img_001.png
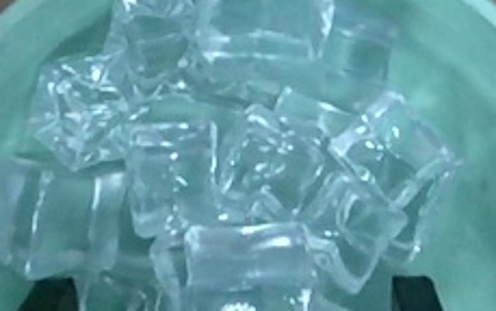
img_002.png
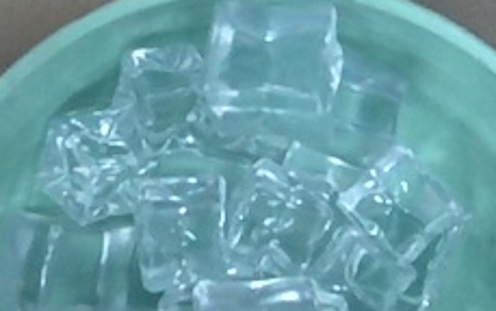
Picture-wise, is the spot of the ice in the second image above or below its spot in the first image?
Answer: below
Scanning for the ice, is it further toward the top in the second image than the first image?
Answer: no
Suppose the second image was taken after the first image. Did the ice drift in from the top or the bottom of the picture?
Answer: the top
